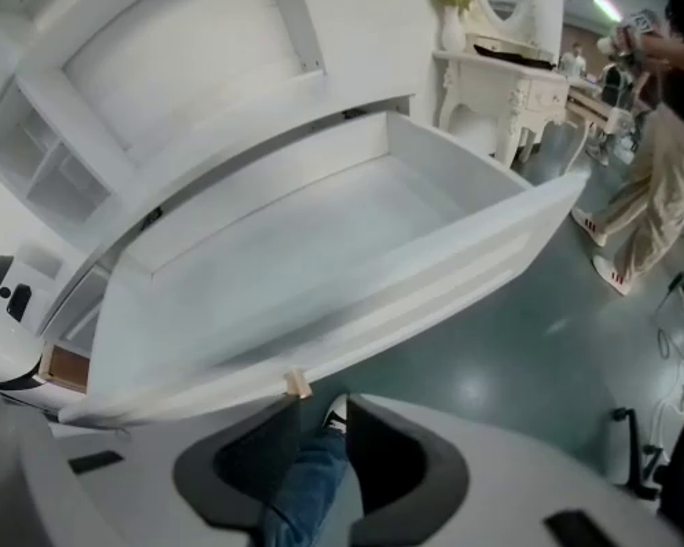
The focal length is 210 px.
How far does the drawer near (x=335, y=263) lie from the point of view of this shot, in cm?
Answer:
Roughly 25.1 centimeters from the viewpoint.
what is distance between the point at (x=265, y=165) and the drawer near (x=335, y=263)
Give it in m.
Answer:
roughly 0.202 meters
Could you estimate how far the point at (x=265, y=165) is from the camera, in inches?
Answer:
I'd estimate 11.9 inches.
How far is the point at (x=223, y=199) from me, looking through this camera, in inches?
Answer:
About 12.0 inches from the camera.
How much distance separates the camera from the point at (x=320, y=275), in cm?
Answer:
The depth is 24.5 centimeters.
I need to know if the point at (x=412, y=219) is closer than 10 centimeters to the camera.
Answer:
no
